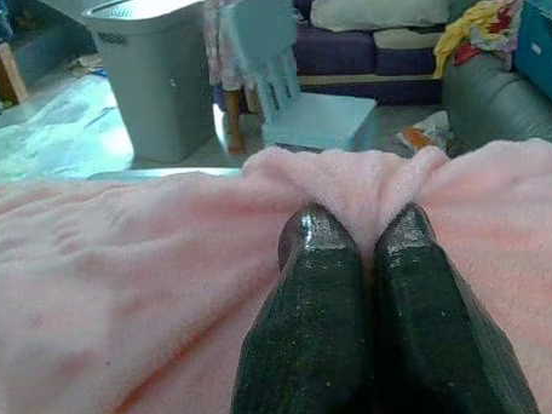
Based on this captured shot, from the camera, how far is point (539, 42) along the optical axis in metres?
1.099

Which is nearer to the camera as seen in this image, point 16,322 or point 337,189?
point 337,189

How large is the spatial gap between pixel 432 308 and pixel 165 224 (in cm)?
7.5

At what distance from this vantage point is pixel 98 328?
10.5cm

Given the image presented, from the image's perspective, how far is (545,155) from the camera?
140 millimetres

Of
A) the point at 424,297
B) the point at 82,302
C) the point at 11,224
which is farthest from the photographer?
the point at 11,224

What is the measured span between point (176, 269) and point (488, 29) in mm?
1555

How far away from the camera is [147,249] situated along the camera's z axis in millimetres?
116

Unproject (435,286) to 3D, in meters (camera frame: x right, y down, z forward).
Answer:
(0.022, 0.011, 0.066)

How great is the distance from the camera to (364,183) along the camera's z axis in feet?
0.303

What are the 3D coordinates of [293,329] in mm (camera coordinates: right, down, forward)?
(2, 15, 62)

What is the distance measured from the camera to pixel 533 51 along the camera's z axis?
1.129m

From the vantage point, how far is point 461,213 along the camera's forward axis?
0.377ft

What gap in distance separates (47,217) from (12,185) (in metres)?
0.059

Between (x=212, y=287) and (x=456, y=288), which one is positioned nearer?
(x=456, y=288)

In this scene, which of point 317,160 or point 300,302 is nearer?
point 300,302

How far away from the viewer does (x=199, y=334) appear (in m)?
0.102

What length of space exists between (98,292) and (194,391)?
0.109 ft

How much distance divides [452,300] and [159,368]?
0.196ft

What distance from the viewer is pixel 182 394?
96 mm

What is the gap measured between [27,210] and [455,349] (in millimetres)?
175

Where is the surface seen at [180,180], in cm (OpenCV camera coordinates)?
(-2.4, -0.7, 12.7)

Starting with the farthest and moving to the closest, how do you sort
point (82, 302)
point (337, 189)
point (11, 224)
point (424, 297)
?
point (11, 224)
point (82, 302)
point (337, 189)
point (424, 297)
